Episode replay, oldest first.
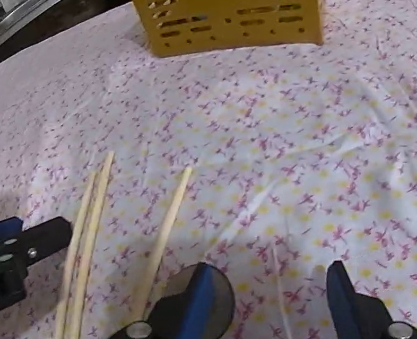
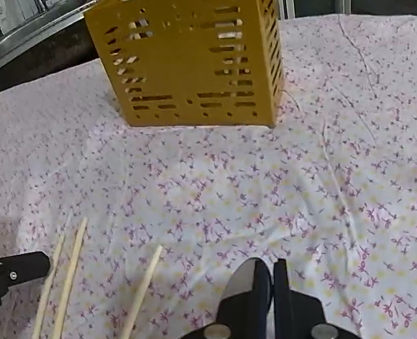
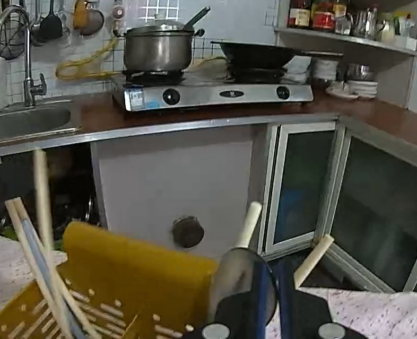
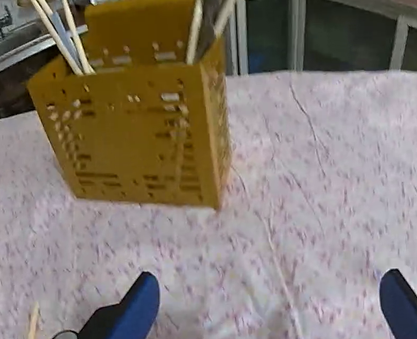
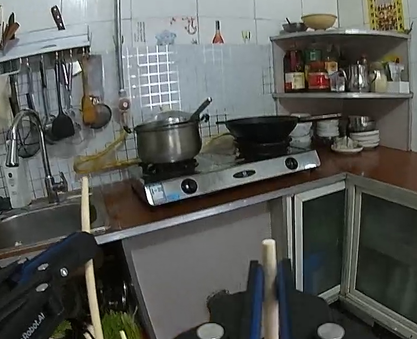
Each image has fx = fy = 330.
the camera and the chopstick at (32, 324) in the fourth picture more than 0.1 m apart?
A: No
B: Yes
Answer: B
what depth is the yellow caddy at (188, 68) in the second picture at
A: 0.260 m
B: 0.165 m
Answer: A
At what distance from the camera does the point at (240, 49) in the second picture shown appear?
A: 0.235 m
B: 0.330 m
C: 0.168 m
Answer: A
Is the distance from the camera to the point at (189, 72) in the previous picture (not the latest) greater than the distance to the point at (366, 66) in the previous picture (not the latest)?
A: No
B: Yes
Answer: A
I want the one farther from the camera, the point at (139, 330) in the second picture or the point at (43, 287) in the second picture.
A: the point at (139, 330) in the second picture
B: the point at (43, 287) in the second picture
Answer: B
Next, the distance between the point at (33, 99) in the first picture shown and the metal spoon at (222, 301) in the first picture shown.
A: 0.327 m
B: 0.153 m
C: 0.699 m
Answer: A
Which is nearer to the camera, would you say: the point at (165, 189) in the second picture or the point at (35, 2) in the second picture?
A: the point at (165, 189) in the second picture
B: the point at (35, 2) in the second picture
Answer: A
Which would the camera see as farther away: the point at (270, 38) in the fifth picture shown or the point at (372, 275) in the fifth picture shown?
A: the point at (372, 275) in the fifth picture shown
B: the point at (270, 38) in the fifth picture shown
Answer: B
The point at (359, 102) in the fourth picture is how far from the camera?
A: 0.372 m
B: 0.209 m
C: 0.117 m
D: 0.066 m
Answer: A
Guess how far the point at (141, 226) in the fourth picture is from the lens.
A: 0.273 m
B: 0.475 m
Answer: A
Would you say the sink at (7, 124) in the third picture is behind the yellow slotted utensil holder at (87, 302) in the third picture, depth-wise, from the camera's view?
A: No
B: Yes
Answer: B
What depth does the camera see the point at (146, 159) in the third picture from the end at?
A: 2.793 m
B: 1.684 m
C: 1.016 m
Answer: C
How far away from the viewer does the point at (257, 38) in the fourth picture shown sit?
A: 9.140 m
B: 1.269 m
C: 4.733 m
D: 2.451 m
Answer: B
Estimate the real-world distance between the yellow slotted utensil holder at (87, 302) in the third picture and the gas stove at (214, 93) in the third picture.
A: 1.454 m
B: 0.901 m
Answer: B
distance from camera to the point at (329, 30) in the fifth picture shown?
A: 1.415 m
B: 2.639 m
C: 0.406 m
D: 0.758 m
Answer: A
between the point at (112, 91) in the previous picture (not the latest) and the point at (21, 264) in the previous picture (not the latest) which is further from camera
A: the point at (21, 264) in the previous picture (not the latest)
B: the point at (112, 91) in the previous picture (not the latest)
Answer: A
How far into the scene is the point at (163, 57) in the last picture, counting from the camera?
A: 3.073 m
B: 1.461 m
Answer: B
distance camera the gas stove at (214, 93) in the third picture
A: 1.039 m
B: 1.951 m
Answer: A
